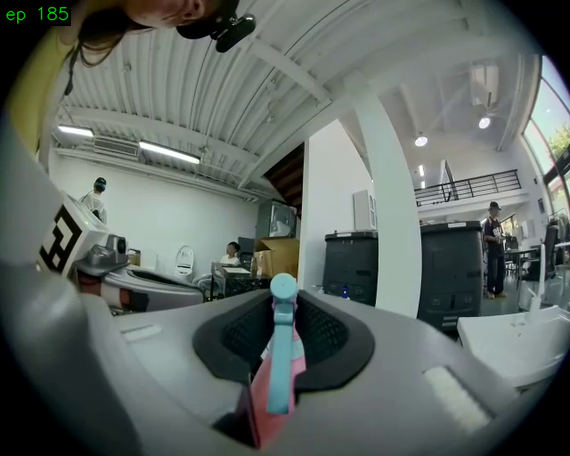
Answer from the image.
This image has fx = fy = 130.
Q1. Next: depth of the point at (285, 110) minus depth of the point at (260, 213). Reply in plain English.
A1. Just about -0.97 m.

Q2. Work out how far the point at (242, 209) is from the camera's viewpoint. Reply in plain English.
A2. The depth is 3.67 m.

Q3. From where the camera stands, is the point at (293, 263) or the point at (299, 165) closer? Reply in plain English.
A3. The point at (293, 263), I think.

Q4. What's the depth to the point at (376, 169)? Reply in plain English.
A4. That's 0.67 m.

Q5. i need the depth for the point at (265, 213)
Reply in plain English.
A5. The point at (265, 213) sits about 2.25 m away.

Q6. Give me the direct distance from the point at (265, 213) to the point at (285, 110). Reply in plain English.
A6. Close to 1.57 m.

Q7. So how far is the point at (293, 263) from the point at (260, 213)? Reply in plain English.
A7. Approximately 1.25 m.

